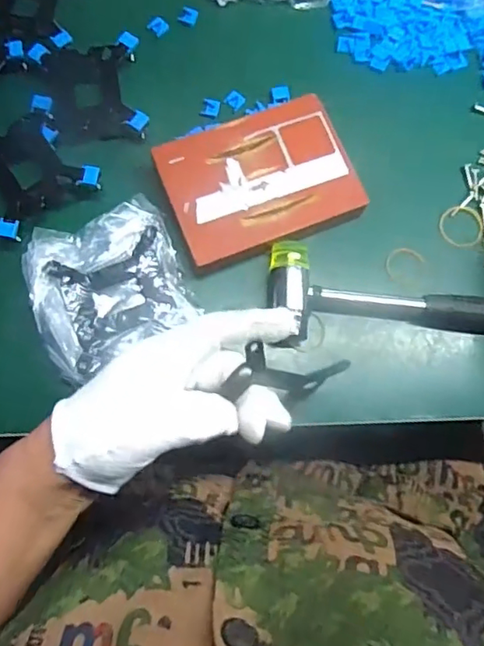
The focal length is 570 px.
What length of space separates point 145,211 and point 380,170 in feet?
0.63

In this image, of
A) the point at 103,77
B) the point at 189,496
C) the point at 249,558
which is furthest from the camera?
the point at 103,77

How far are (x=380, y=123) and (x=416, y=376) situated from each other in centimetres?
20.6

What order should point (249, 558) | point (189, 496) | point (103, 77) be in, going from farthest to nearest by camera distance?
point (103, 77)
point (189, 496)
point (249, 558)

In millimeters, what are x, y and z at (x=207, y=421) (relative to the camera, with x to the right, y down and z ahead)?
(-20, 55, 325)

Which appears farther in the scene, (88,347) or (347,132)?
(347,132)

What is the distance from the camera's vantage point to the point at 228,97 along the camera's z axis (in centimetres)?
45.6

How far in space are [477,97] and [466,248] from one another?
0.13 metres

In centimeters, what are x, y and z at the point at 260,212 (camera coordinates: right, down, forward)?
(1.3, -8.2, 41.5)

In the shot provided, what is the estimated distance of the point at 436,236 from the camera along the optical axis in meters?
0.45

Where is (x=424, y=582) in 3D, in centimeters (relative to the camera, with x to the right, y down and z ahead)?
(8.9, 12.7, 29.6)

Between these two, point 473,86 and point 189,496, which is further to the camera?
point 473,86

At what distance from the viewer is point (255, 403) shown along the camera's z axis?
0.33 metres

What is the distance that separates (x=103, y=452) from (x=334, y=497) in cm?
19.6

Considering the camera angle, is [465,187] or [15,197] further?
[465,187]

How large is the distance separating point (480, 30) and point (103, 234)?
1.183 ft

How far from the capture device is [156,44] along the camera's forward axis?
0.46 m

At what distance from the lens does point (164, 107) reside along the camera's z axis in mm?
451

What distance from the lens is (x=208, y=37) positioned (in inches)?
18.50

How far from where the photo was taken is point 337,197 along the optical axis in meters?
0.42

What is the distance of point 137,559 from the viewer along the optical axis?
302mm

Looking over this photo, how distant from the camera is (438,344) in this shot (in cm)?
43.6

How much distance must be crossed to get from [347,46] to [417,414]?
0.31m
